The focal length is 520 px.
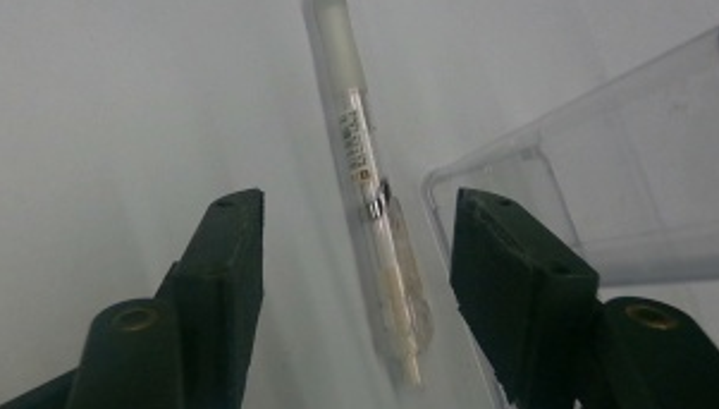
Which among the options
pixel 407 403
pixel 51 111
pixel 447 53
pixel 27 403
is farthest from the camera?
pixel 447 53

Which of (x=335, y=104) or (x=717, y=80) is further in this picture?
(x=335, y=104)

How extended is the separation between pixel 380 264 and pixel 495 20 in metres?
0.116

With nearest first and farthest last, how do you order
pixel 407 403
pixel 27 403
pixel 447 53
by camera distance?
pixel 27 403 < pixel 407 403 < pixel 447 53

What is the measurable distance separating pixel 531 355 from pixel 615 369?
13 mm

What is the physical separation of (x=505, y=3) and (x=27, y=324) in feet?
0.672

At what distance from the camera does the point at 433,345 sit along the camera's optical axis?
0.171m

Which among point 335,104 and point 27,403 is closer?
point 27,403

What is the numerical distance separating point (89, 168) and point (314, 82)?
0.252 ft

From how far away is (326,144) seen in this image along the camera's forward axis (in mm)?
172

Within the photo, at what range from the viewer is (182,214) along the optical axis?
14.8cm

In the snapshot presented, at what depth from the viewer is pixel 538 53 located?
218 mm

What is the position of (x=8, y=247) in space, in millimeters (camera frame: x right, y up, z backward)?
(-93, -11, -129)

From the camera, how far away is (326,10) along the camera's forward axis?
174 millimetres

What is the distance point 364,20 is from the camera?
0.189 meters

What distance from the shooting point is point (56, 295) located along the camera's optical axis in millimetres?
131

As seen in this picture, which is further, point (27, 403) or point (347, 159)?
point (347, 159)

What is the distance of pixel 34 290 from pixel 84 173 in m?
0.034

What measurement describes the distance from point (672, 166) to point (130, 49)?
0.146 m

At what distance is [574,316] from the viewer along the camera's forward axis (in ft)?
0.249

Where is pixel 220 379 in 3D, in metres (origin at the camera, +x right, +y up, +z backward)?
(-0.019, -0.024, -0.069)

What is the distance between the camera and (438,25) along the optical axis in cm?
20.2

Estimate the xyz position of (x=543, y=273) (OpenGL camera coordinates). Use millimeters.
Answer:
(26, -10, -76)
